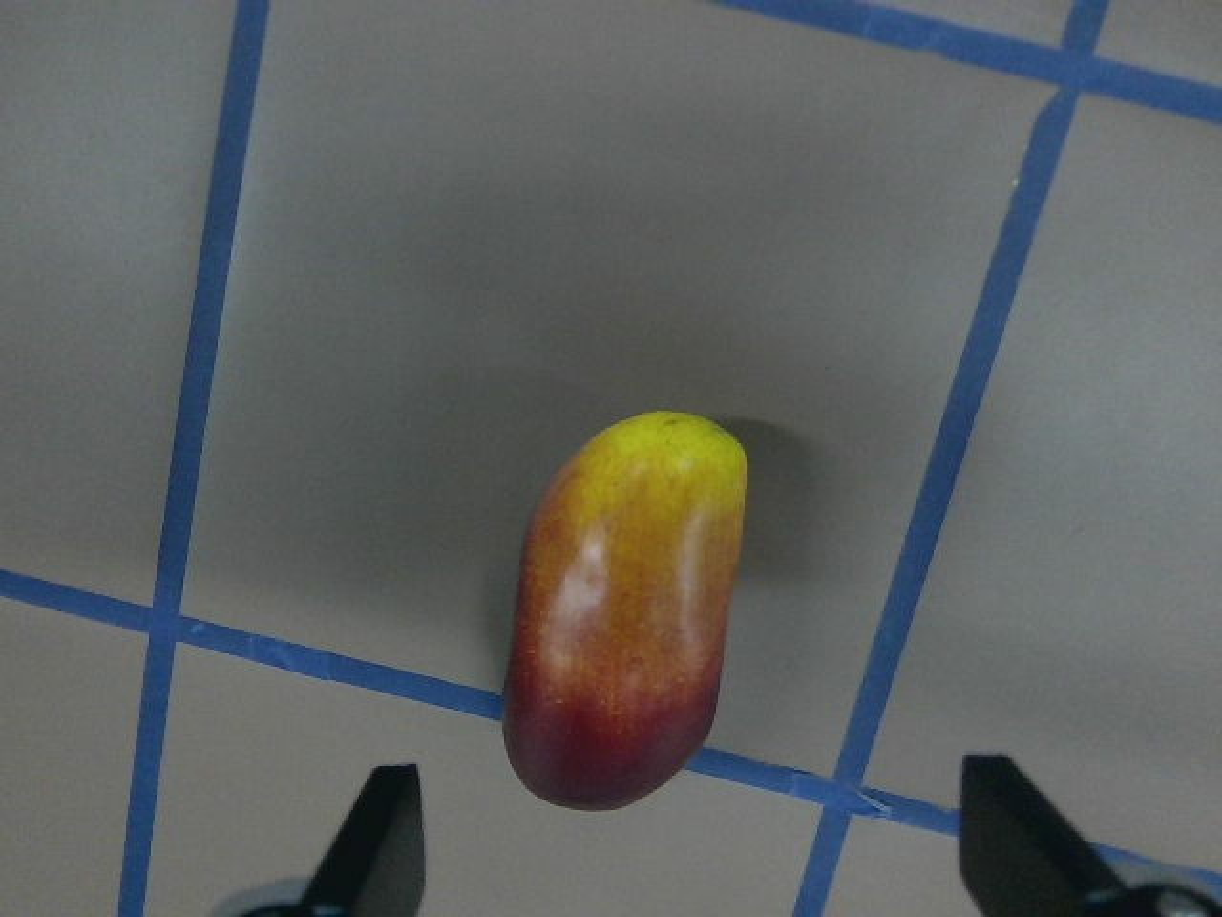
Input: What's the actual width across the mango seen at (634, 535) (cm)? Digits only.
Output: 5.9
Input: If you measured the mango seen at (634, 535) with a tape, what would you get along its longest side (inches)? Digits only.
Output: 4.4
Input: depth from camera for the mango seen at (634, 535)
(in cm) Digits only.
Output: 22.9
